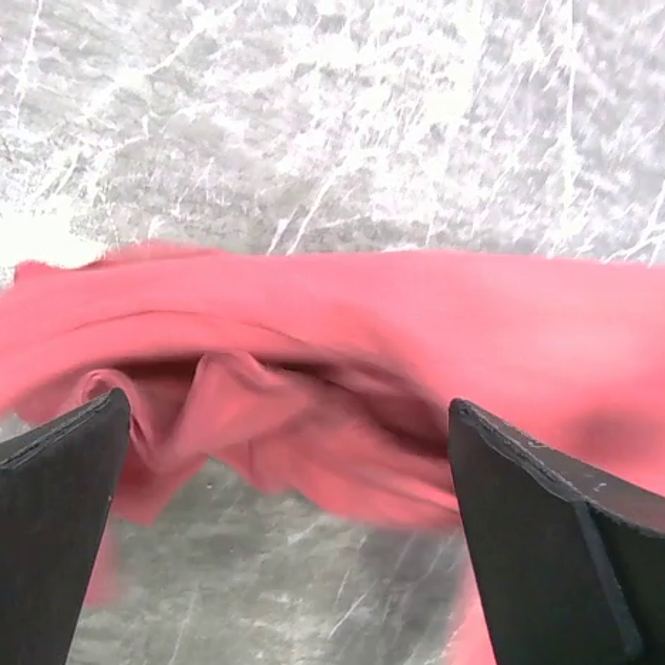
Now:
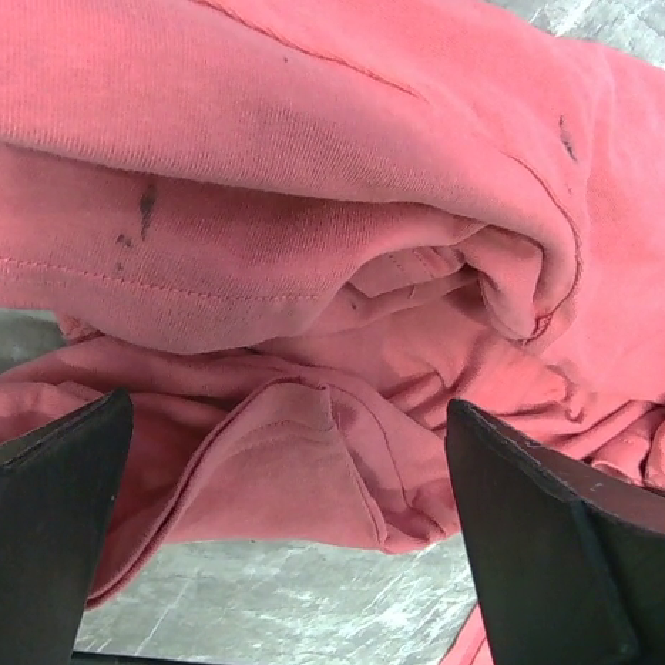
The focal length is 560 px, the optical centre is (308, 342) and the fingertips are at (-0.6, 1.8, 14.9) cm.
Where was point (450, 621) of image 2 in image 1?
[407, 611]
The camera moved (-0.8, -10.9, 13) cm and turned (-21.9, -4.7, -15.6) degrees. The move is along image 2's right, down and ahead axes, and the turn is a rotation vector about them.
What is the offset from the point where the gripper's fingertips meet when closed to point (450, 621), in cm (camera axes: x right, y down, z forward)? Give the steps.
Same point in image 1: (407, 611)
Lens distortion: small
With the camera's turn undone = (407, 611) rotated by (21.9, 4.7, 15.6) degrees = (400, 403)
Parallax in y = 403 − 621 = -218 px
Pixels from centre = 403 − 342 = 61 px
Depth = (focal length × move down − pixels from centre × move ahead) ÷ parallax = (560 × (-10.9) − 61 × 13) ÷ (-218) = (-6104 − 793) ÷ (-218) = -6897 ÷ (-218) = 31.6 cm
Right of the camera ≈ 8.1 cm
Down from the camera ≈ 15.9 cm
Offset = (right, down, depth) − fingertips = (8.1, 15.9, 31.6) − (-0.6, 1.8, 14.9) = (8.7, 14.1, 16.7) cm
Between the fingers? no
